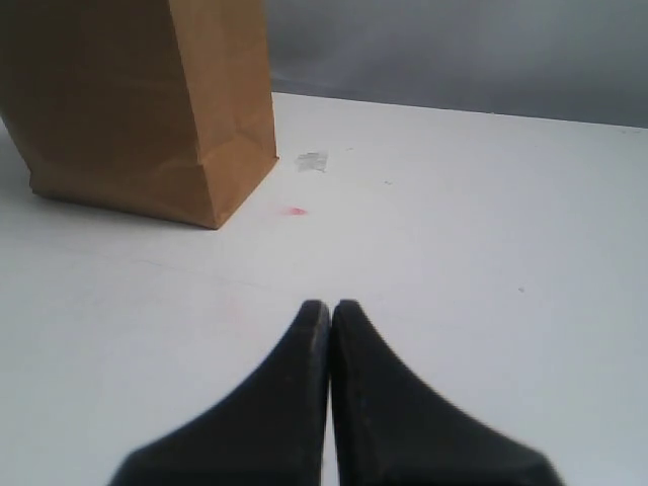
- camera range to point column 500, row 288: 38.4cm.
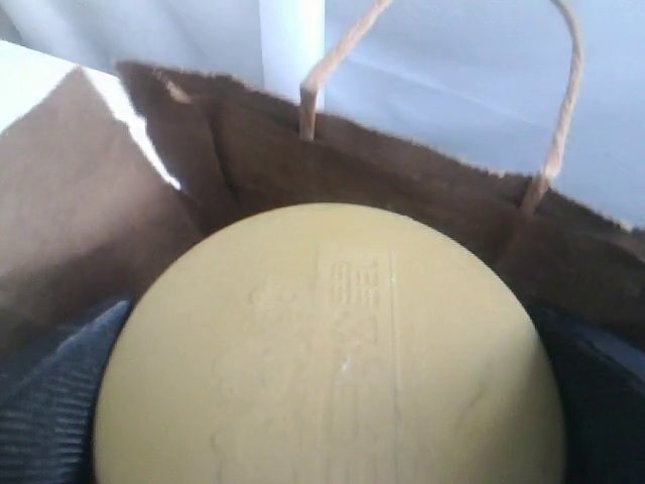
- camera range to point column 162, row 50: 64.9cm.
